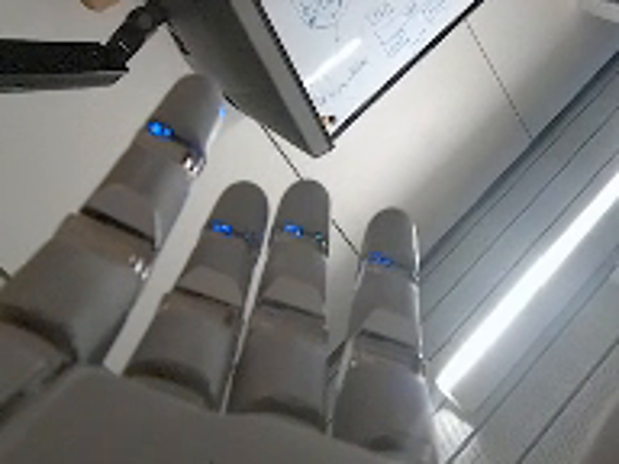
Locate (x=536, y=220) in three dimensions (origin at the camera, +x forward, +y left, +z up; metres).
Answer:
(2.510, -0.842, 0.039)

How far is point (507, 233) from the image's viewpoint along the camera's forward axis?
256.8 cm

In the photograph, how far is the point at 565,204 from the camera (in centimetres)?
247.6

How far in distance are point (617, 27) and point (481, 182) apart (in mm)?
895

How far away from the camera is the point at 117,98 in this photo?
7.626 feet

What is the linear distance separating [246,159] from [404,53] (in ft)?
2.06

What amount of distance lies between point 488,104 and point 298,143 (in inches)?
84.33

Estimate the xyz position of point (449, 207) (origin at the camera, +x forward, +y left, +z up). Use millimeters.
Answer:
(2783, -573, 89)

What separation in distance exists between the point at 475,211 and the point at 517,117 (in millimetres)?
394

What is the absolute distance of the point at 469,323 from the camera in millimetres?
2359

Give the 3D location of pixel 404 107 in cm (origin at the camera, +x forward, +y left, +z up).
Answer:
(262.6, -36.9, 42.5)

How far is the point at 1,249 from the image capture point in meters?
2.30

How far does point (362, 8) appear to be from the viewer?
2298 millimetres

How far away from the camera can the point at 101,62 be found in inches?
35.28

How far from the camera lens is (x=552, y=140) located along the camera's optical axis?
2.84m

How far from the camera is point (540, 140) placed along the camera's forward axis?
2890mm
